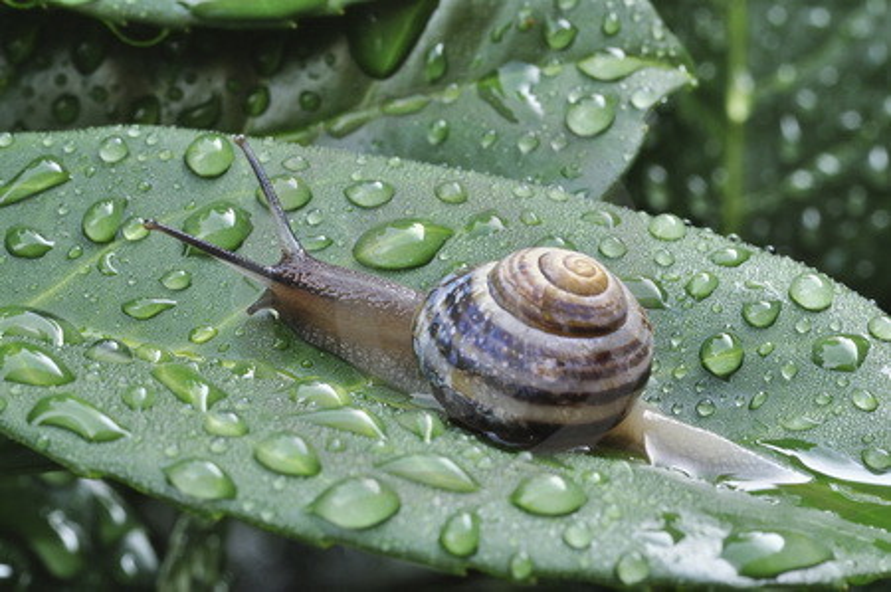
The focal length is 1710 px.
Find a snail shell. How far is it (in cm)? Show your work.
Pixel: (535, 347)
Edges: (414, 339), (652, 355)
Apparent span = √((652 − 414)² + (355 − 339)²) = 239 px
True span ≈ 2.2 cm
Depth = focal length × true span / apparent span = 1710 × 2.2 / 239 = 15.7 cm
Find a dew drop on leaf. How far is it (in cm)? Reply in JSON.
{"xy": [76, 418], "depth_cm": 12.8}
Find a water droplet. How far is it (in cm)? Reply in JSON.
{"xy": [773, 553], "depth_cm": 12.6}
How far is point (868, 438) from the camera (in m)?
0.147
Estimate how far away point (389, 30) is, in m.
0.183
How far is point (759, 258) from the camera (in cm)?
16.0
